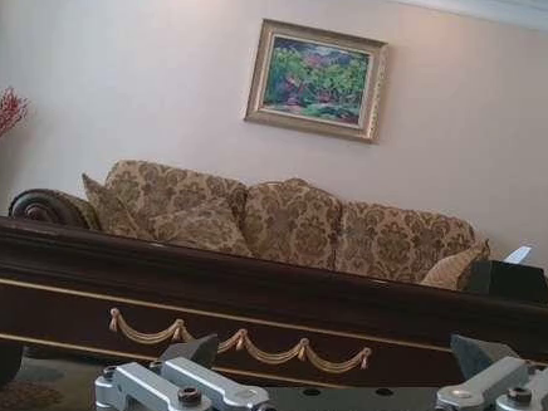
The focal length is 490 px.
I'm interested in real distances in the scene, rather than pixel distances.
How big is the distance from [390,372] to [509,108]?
2663 millimetres

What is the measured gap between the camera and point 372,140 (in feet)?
9.75

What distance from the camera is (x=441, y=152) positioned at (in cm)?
295.6

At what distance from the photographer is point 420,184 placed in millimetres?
2931

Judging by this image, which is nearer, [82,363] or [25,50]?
[82,363]

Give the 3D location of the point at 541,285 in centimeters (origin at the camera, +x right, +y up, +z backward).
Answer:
(58.0, -17.4, -101.4)

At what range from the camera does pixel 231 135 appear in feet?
9.82

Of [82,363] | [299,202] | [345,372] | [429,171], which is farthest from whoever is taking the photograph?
[429,171]

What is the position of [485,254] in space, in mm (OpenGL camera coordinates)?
(936, -216, -2098)

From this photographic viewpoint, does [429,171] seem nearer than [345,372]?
No

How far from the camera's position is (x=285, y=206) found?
104.17 inches

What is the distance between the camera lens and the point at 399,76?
3030 millimetres

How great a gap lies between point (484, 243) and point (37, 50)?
2752 millimetres

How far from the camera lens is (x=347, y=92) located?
9.887 ft

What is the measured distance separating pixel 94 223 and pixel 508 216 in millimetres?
2306

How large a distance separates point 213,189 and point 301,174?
0.58 m

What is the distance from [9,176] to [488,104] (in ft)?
9.51

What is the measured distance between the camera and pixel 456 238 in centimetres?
257.9

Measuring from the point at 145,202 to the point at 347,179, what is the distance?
1.17m

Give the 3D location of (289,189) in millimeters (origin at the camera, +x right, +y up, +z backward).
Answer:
(90, 87, -2717)

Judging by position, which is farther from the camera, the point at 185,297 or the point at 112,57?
the point at 112,57

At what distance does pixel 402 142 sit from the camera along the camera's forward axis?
2.97 metres

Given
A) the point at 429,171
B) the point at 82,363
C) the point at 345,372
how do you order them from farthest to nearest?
the point at 429,171
the point at 82,363
the point at 345,372
